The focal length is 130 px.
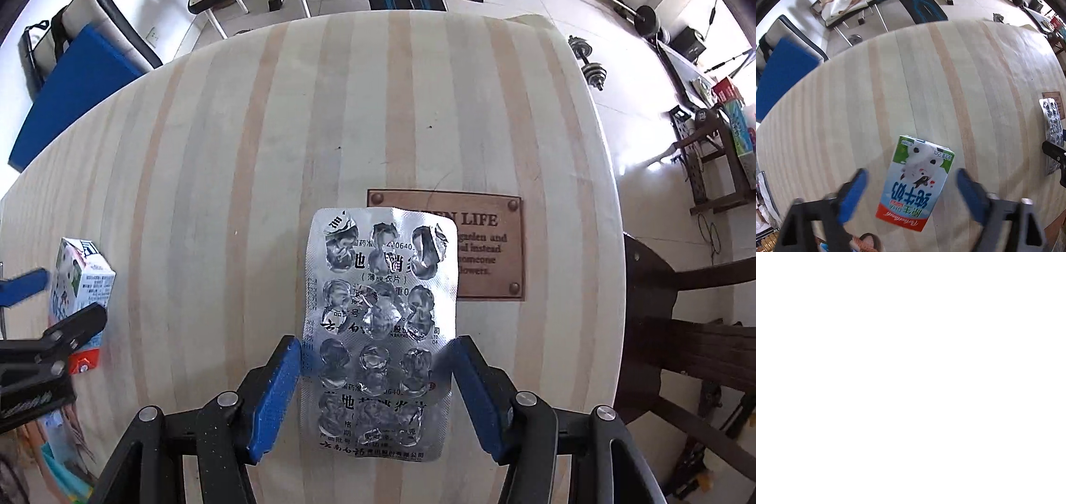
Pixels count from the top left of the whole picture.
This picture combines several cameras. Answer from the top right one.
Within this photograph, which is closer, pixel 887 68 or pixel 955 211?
pixel 955 211

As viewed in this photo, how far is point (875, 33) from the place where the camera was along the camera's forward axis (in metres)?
1.015

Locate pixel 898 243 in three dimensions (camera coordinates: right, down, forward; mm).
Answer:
(-18, 161, 124)

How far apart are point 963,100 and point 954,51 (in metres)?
0.069

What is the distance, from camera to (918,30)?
0.149 metres

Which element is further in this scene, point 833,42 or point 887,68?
point 833,42

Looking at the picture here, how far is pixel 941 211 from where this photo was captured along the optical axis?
0.124m

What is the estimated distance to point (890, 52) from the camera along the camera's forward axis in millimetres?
151

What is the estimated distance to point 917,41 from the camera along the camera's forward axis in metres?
0.148

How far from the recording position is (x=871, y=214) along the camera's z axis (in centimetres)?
13.4

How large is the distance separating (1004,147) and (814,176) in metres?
0.267

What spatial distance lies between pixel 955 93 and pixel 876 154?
111 millimetres

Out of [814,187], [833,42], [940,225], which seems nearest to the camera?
[940,225]

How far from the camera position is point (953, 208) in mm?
123

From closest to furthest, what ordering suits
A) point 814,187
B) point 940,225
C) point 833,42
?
point 940,225, point 814,187, point 833,42

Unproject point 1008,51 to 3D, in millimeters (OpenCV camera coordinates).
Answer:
(145, -114, 131)

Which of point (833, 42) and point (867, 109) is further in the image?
point (833, 42)

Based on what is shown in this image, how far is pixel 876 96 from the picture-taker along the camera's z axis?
14.7 cm

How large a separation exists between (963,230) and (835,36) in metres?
1.868

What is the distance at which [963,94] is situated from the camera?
13.4 cm

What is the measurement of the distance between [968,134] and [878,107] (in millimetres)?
105

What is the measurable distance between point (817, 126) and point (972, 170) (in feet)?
0.696

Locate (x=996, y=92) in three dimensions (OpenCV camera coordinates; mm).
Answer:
(104, -43, 129)
